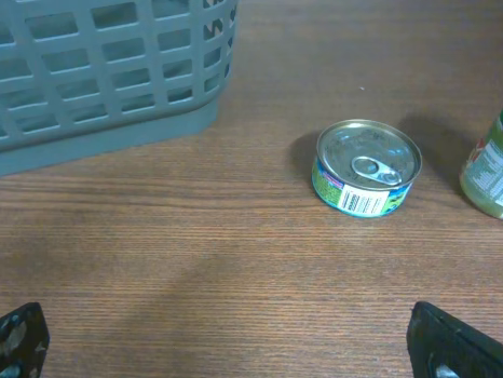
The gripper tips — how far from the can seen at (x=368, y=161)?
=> 20.0 centimetres
